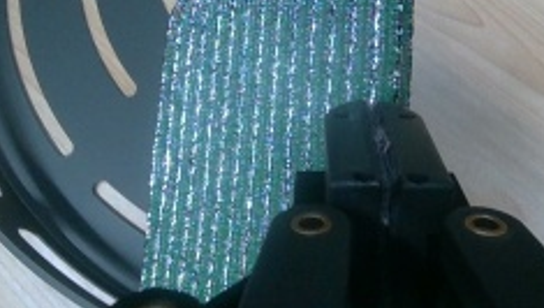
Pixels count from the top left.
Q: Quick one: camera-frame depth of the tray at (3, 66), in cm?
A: 26.4 cm.
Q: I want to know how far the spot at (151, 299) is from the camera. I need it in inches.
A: 2.5 in.
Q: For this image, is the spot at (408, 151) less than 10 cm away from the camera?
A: Yes.
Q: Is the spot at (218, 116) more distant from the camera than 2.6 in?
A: Yes.
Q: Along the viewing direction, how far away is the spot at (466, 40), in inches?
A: 9.0 in.
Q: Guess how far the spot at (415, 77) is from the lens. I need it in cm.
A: 23.0 cm.
